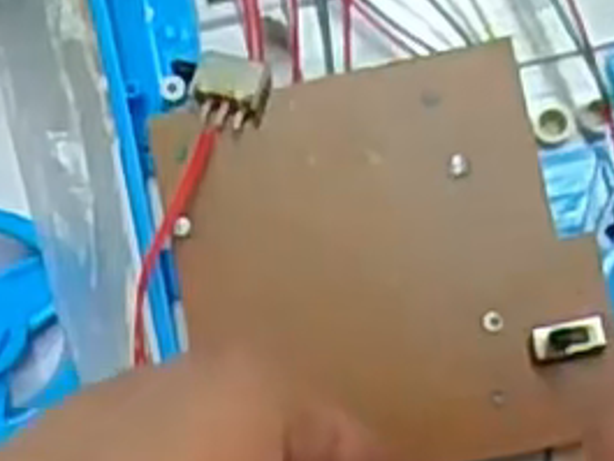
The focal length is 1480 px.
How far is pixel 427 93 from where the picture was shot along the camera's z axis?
0.891 ft

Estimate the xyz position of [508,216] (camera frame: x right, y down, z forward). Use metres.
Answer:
(0.036, -0.002, 0.267)

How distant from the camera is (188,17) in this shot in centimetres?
28.1

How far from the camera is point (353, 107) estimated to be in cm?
27.3

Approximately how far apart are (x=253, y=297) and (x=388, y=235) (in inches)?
1.06

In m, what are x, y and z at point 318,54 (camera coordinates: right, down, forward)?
(0.002, -0.032, 0.275)

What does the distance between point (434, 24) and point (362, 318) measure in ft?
0.182

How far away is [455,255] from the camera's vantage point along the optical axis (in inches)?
10.53

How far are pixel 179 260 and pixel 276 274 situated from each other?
1.8 centimetres

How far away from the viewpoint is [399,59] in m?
0.273

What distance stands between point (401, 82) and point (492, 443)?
6.7 centimetres

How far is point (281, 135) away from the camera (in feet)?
0.898

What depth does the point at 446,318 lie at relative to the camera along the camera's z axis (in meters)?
0.266

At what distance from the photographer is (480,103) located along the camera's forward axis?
0.887 feet

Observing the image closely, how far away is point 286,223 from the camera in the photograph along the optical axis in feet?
0.893

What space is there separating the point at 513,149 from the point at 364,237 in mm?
31

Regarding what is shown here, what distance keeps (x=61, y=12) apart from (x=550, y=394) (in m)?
0.115

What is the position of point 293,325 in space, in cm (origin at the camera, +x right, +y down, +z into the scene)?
(-0.3, 1.7, 27.0)
